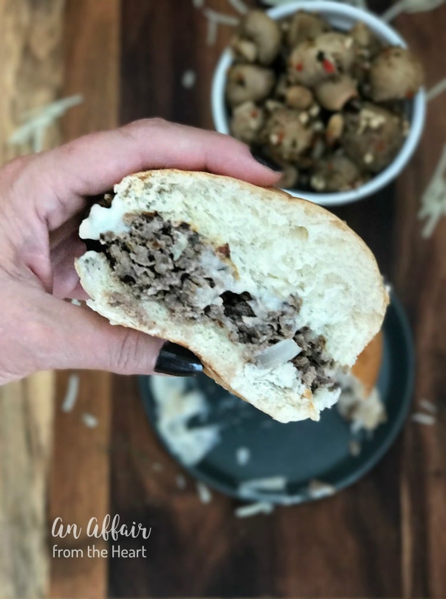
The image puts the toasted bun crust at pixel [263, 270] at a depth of 35.3 centimetres.
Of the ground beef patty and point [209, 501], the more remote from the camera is point [209, 501].
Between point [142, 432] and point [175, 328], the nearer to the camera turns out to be point [175, 328].
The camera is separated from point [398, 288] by 46.6 centimetres.
